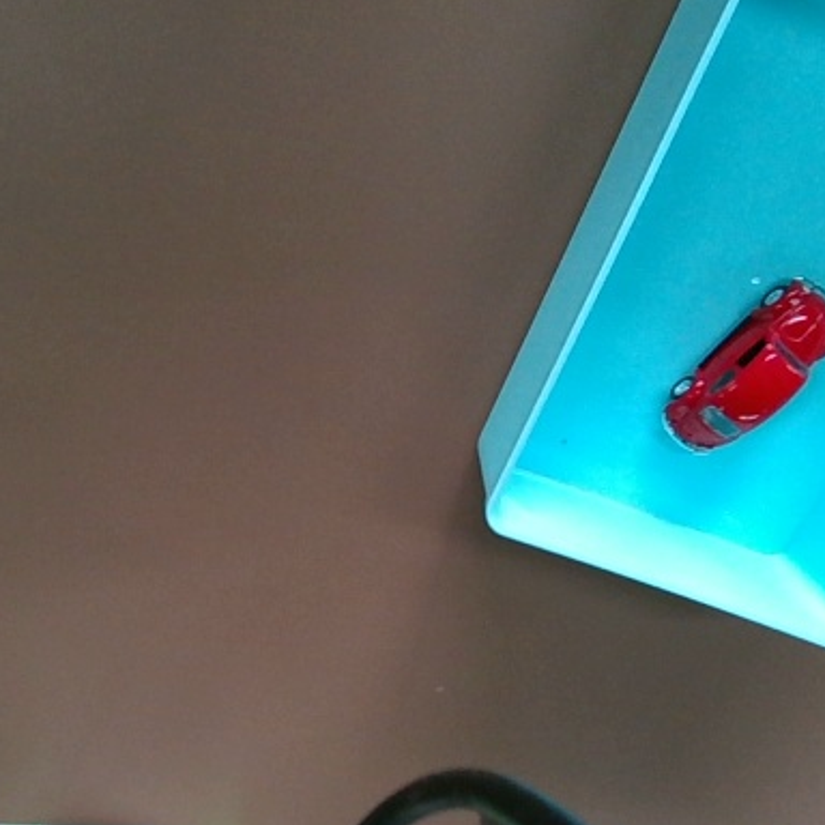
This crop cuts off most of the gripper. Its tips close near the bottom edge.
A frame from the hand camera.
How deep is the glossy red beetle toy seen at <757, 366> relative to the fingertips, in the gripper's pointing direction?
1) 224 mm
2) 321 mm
2) 321 mm
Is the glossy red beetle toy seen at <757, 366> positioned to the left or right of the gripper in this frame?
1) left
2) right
2) right
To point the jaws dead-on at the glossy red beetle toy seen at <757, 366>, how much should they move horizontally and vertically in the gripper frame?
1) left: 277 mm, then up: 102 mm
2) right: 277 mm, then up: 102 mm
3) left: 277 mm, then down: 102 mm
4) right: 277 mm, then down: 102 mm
2) right: 277 mm, then up: 102 mm
